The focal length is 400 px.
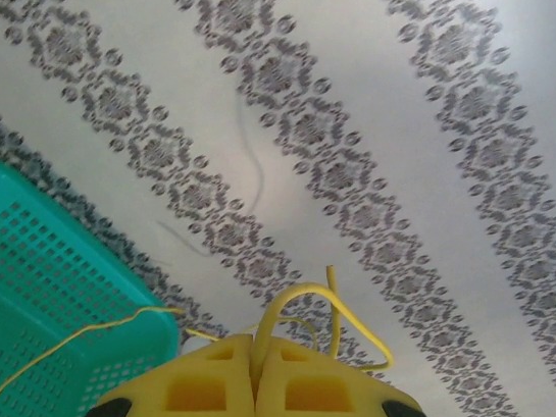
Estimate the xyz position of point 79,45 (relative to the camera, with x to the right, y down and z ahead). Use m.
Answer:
(-0.166, -0.136, 0.323)

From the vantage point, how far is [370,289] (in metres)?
0.49

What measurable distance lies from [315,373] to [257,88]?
12.20 inches

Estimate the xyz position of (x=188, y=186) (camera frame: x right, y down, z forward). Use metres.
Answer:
(-0.091, -0.023, 0.404)

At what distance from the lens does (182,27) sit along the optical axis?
32.0 centimetres

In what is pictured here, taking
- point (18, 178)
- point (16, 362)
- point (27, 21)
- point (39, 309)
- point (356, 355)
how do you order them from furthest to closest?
point (356, 355)
point (39, 309)
point (16, 362)
point (18, 178)
point (27, 21)

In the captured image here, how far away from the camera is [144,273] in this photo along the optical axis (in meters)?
0.47

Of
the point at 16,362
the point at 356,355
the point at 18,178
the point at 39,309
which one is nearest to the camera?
the point at 18,178

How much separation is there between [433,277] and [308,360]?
1.466 ft

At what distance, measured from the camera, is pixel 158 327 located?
42.2cm

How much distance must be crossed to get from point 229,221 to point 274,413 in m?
0.37

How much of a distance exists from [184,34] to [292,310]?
343 mm

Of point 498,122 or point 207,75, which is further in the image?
point 498,122

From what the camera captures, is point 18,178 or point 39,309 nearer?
point 18,178

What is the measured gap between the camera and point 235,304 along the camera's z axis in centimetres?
50.1

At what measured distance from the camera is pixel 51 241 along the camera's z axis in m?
0.37

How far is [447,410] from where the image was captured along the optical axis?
642 mm

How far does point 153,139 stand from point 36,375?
0.841 ft

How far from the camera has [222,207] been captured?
0.42 m

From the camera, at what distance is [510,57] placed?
346 mm

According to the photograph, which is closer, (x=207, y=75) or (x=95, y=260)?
(x=207, y=75)

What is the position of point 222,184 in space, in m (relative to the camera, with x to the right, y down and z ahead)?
(-0.056, -0.025, 0.404)

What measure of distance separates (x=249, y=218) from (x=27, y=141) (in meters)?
0.23
